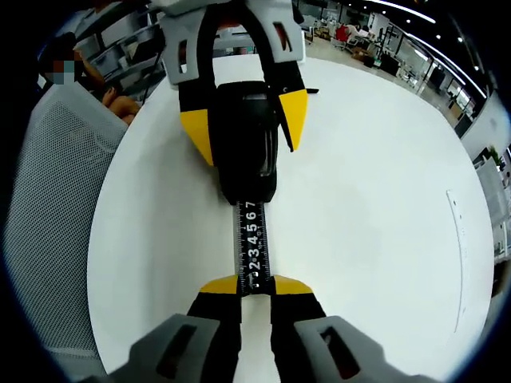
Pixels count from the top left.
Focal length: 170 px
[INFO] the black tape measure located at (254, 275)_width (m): 0.02
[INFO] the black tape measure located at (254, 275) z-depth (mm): 115
